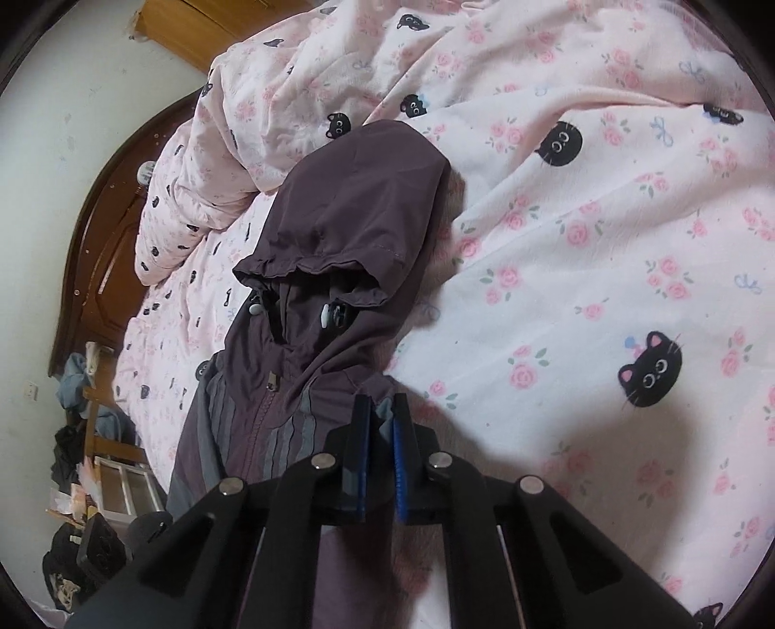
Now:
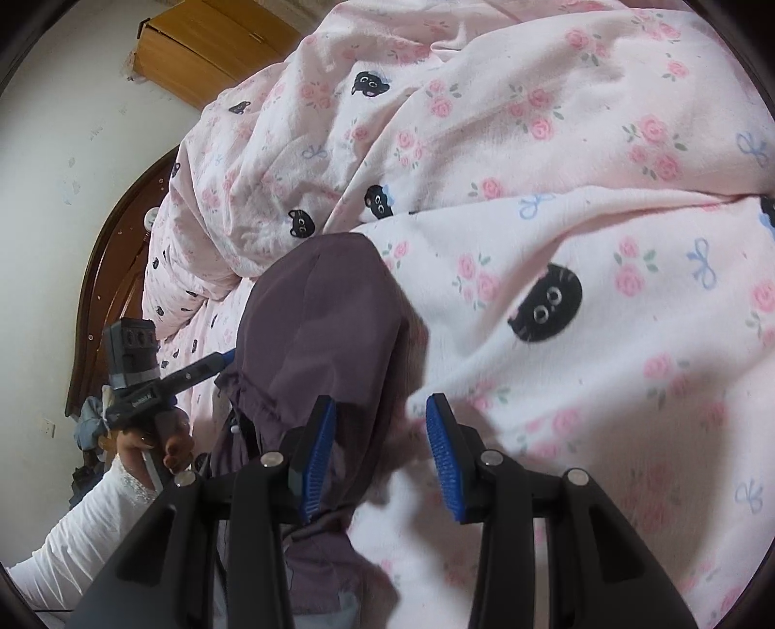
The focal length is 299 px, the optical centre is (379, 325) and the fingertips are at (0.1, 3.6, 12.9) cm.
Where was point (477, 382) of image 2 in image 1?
[515, 197]
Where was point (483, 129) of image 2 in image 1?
[505, 54]
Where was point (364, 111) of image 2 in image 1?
[411, 38]
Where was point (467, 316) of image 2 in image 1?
[500, 159]
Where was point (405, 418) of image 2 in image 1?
[451, 239]
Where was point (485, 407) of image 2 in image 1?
[520, 225]
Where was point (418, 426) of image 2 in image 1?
[462, 250]
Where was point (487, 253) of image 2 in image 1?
[514, 115]
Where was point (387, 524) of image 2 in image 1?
[436, 340]
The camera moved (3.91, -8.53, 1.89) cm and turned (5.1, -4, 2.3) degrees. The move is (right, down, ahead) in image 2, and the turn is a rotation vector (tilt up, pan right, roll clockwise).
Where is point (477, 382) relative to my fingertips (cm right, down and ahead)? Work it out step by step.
In image 1: (515, 197)
Lens distortion: too large to triangulate
Depth ≈ 12.2 cm
Right of the camera ≈ 4.2 cm
Down from the camera ≈ 2.5 cm
Offset = (right, down, depth) - fingertips = (4.2, 2.5, 12.2) - (0.1, 3.6, 12.9) = (4.1, -1.1, -0.7) cm
Between the fingers? maybe
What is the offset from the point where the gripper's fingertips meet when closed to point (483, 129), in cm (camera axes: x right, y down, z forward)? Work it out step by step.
In image 1: (505, 54)
Lens distortion: too large to triangulate
Depth ≈ 11.9 cm
Right of the camera ≈ 5.2 cm
Down from the camera ≈ -9.8 cm
Offset = (right, down, depth) - fingertips = (5.2, -9.8, 11.9) - (0.1, 3.6, 12.9) = (5.1, -13.4, -1.0) cm
Between the fingers? no
